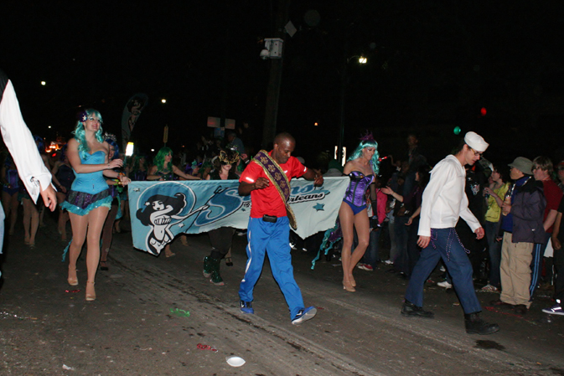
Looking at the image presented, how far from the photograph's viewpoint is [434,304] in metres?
6.79

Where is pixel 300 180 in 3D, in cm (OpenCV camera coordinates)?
(30, -12, 798)

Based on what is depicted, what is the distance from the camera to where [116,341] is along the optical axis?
4.52 metres

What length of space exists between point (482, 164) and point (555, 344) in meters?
4.59

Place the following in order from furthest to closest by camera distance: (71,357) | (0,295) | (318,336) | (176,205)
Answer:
(176,205) > (0,295) > (318,336) > (71,357)

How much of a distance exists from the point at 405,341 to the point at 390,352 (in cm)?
40

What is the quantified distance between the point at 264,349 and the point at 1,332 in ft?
8.04

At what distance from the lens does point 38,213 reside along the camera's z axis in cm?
970

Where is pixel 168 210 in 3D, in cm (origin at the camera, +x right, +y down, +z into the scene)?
(-160, 32, 701)

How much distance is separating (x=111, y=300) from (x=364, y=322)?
2.97 m

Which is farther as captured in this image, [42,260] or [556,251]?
[42,260]

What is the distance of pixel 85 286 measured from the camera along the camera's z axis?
6.46 m

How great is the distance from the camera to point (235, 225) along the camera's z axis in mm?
7615

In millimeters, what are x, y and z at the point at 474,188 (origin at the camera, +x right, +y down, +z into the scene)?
(3059, -1, 7836)

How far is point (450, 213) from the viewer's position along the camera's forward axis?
5607 mm

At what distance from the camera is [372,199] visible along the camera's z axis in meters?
7.22

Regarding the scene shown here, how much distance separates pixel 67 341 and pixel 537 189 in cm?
594

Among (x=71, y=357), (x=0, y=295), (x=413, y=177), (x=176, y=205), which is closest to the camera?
(x=71, y=357)

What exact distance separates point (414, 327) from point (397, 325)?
182 mm

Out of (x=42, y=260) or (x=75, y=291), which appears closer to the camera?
(x=75, y=291)

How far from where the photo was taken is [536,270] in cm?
675

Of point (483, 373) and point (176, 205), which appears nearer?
point (483, 373)

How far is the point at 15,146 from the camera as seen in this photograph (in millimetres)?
3480
